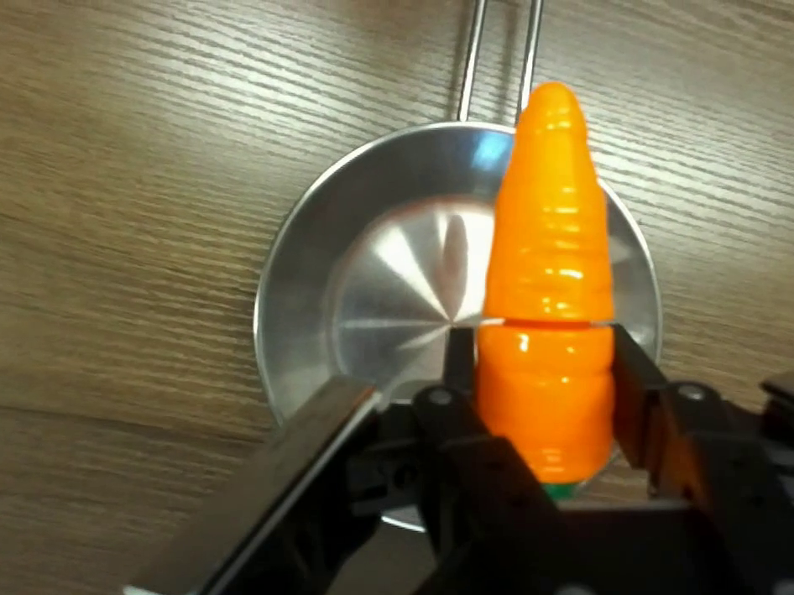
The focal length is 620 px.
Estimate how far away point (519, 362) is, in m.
0.140
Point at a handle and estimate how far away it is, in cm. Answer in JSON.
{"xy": [529, 59], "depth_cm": 23.6}
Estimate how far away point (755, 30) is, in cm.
24.7
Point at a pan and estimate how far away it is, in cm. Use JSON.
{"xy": [389, 311], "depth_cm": 23.2}
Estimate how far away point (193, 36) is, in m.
0.227
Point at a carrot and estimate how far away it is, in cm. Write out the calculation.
Pixel: (549, 260)
Edges: (486, 289), (612, 289)
Span in pixels = 612 - 486 = 126 px
Real span ≈ 3.0 cm
Depth = focal length × real span / span in pixels = 620 × 3.0 / 126 = 14.8 cm
